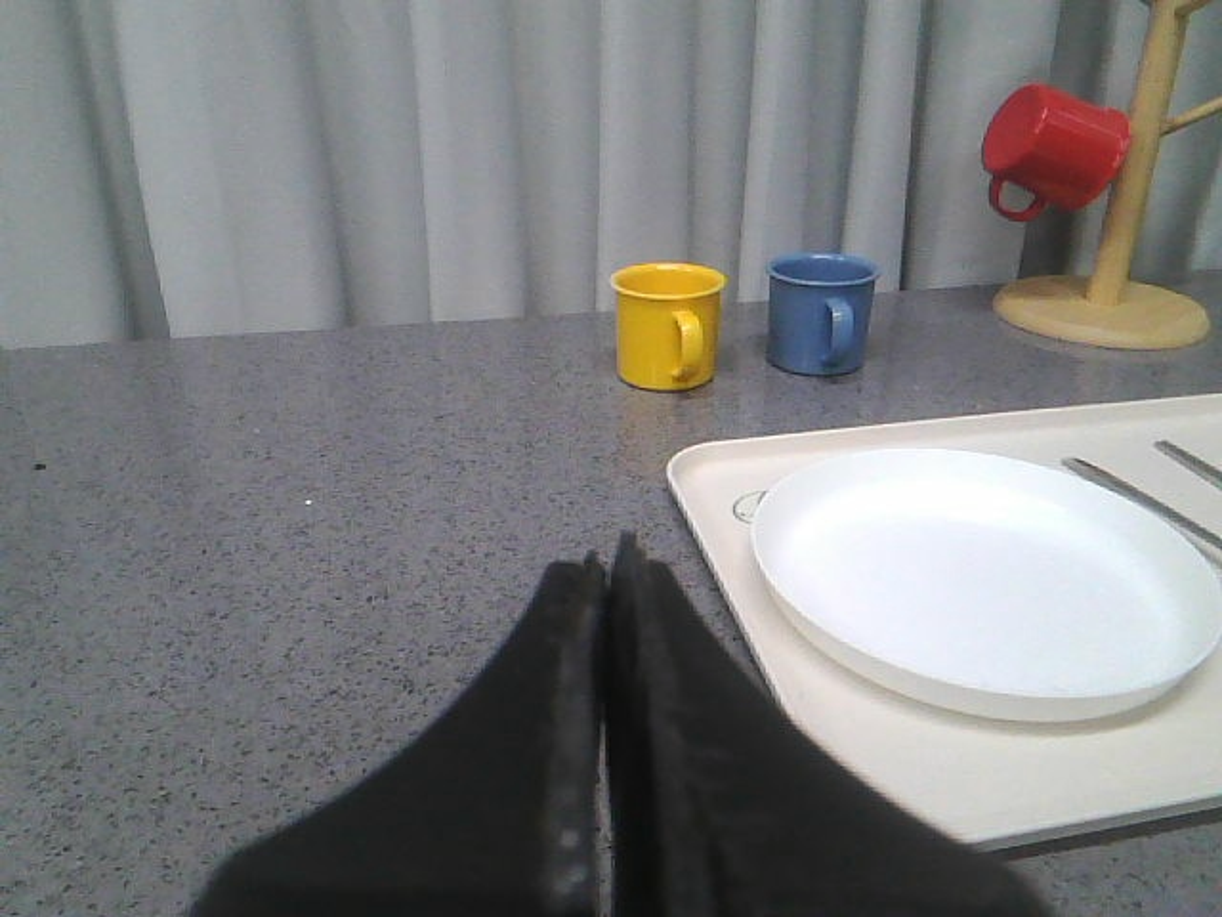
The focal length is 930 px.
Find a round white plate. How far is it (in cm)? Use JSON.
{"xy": [999, 587], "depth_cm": 41.4}
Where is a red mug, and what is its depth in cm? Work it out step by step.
Pixel: (1054, 144)
Edge pixels: (986, 136), (1110, 181)
Apparent size = √((1110 − 986)² + (181 − 136)²) = 132 px
Physical size ≈ 9.4 cm
Distance from the camera = focal length × physical size / apparent size = 930 × 9.4 / 132 = 66.2 cm
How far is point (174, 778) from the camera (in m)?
0.323
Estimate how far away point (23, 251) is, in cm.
69.8
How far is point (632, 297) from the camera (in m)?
0.608
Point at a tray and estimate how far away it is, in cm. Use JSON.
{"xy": [995, 782], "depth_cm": 31.5}
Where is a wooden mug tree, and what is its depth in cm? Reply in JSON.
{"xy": [1104, 310], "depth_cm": 73.2}
